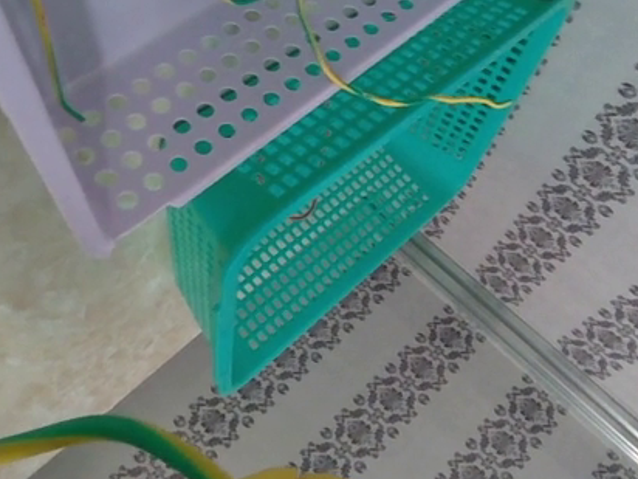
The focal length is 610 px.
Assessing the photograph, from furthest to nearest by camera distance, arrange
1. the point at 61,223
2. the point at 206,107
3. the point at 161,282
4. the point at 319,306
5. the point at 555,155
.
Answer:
the point at 555,155 > the point at 319,306 > the point at 161,282 > the point at 61,223 > the point at 206,107

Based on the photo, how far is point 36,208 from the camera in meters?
0.33

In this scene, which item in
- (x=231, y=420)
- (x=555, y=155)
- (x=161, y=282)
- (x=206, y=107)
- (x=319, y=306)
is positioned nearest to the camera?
(x=206, y=107)

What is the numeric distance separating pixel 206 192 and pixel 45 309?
0.16m

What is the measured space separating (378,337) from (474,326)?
0.437ft

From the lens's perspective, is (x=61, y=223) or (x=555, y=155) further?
(x=555, y=155)

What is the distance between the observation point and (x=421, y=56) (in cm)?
41.2

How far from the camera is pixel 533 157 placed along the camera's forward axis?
627 mm

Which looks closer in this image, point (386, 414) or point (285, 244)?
point (285, 244)

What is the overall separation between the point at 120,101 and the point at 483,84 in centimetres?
36.6

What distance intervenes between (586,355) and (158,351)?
20.20 inches

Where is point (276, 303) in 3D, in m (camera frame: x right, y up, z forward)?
(-0.039, -0.058, 0.555)

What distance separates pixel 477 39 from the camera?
1.384ft

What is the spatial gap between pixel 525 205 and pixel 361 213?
19.3cm

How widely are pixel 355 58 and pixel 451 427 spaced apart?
0.56m

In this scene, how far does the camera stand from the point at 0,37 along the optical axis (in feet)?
0.49

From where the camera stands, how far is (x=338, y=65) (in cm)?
31.9

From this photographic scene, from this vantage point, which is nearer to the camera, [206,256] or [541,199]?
[206,256]

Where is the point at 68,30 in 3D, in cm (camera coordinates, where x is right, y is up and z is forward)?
(-10.9, 9.1, 26.7)

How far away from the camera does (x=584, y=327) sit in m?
0.73

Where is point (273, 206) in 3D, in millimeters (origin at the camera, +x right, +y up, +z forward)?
(-24, 17, 320)

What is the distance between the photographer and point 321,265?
1.910 feet

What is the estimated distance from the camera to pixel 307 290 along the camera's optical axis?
0.57 meters
